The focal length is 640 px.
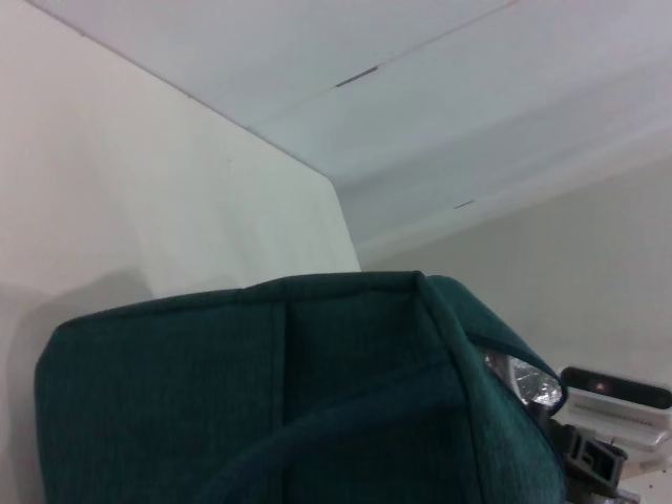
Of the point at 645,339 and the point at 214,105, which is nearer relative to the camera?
the point at 214,105

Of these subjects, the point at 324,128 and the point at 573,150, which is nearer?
the point at 324,128

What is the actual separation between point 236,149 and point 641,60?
0.476m

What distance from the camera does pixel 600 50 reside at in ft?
2.222

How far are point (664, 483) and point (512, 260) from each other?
60.1 centimetres

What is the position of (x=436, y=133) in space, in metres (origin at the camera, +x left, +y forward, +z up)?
(-0.132, 0.793, 0.150)

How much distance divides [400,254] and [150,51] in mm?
1080

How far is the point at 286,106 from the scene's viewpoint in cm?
60.5

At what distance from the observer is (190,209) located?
47.0cm

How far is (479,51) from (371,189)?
0.368 metres

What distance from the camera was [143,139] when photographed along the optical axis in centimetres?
44.4

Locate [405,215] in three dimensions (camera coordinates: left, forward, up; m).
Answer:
(-0.139, 1.164, 0.071)

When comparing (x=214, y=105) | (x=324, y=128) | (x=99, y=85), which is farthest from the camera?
(x=324, y=128)

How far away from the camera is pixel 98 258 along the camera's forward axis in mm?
350

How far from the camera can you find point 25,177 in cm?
32.0

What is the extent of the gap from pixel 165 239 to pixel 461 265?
1.101 meters

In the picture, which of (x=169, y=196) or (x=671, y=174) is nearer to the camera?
(x=169, y=196)

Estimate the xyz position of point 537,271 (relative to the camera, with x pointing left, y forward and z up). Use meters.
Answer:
(-0.452, 1.400, -0.037)

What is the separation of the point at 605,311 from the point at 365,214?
2.049 feet

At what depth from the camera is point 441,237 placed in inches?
57.11

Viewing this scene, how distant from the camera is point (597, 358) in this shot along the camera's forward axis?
54.44 inches

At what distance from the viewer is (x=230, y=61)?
499 millimetres

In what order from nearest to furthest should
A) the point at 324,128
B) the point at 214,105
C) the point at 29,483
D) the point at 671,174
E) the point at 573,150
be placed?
the point at 29,483 → the point at 214,105 → the point at 324,128 → the point at 573,150 → the point at 671,174
